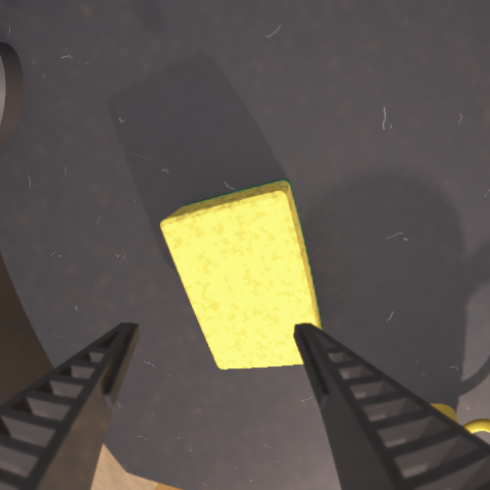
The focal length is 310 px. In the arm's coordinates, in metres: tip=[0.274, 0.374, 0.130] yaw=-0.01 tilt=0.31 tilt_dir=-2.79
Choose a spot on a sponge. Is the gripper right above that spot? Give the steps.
Sponge: at (246, 273)
Where the gripper would land: (238, 283)
Error right in the picture ≈ 0.003 m
Error up in the picture ≈ 0.006 m
Picture right, in the arm's axes = (cos(yaw), sin(yaw)) = (cos(-0.01), sin(-0.01)) = (1.000, -0.010)
Picture up, in the arm's axes = (-sin(yaw), cos(yaw)) = (0.010, 1.000)
Move = error right × picture right + error up × picture up = 0.003 × (1.000, -0.010) + 0.006 × (0.010, 1.000) = (0.003, 0.006) m
New position = tip + move = (0.274, 0.374) + (0.003, 0.006) = (0.277, 0.380) m
Distance to move = √(0.003² + 0.006²) = 0.007 m
Lined up (within 0.02 m)? 0.007 < 0.02, so yes
